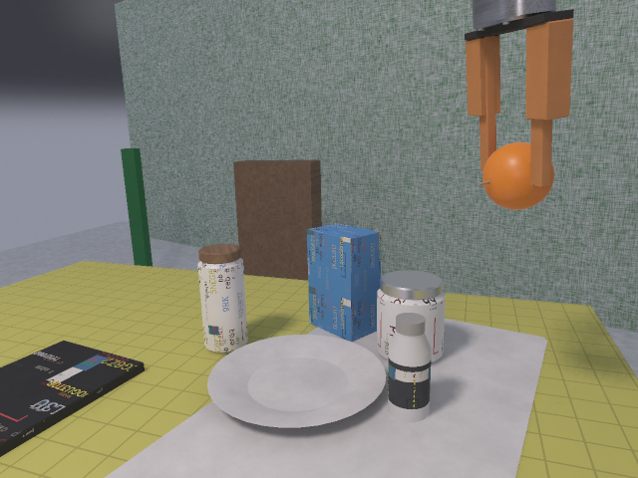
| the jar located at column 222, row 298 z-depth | 0.60 m |
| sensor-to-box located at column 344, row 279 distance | 0.63 m |
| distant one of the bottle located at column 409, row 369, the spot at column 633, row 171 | the spot at column 633, row 171 |
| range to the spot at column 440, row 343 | 0.58 m |
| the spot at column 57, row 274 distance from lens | 1.01 m |
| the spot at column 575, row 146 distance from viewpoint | 2.49 m |
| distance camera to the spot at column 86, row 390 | 0.52 m |
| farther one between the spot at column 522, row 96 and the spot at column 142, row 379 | the spot at column 522, row 96 |
